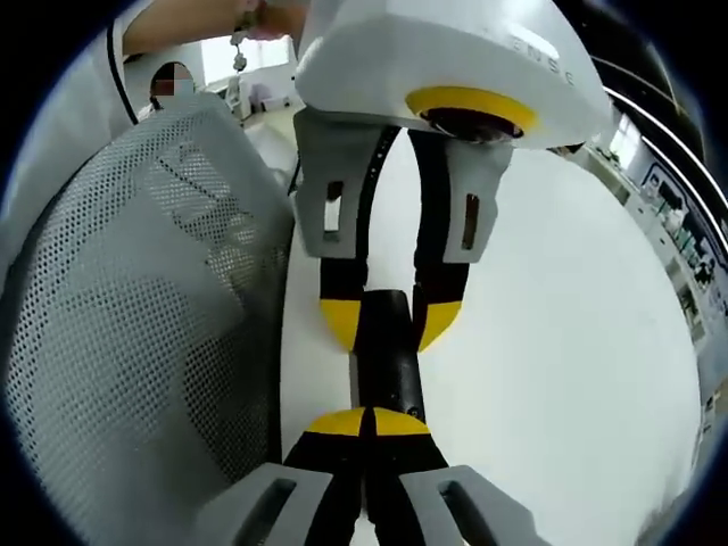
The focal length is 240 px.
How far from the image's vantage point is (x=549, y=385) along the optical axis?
14.7 centimetres

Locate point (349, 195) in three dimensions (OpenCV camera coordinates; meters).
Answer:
(-0.007, -0.042, 0.100)

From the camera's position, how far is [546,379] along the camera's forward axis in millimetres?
150

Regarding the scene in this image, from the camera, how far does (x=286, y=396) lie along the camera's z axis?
0.14m

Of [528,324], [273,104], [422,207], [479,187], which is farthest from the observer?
[273,104]

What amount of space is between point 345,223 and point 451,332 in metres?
0.12

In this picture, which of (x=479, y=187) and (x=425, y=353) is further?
(x=425, y=353)

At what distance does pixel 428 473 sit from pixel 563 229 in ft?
1.30

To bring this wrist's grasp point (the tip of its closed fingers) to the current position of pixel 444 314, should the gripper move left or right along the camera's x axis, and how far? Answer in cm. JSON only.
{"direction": "right", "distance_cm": 3.8}

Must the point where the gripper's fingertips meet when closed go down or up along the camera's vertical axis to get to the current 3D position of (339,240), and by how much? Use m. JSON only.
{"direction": "up", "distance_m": 0.080}

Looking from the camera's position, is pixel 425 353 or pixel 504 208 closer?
pixel 425 353

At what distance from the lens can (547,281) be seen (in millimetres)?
209

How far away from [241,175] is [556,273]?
0.35m

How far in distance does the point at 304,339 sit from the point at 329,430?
0.292ft

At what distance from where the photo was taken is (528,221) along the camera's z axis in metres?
0.27

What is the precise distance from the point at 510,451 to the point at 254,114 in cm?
409.1

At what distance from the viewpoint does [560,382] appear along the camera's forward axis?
148 millimetres

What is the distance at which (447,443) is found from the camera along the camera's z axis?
128 millimetres

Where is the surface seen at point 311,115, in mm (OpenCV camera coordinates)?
(-21, -70, 75)

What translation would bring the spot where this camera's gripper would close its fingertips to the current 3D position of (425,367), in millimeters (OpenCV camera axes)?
(31, -1, 29)

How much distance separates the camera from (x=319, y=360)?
0.16 metres

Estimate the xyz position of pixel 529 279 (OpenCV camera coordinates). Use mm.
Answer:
(172, -11, 208)

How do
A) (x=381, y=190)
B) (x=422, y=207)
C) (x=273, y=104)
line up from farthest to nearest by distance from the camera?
(x=273, y=104), (x=381, y=190), (x=422, y=207)

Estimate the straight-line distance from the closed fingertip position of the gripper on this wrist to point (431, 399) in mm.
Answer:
42

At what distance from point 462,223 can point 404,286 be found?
91 millimetres

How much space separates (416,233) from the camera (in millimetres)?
229

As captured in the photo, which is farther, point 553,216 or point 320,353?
point 553,216
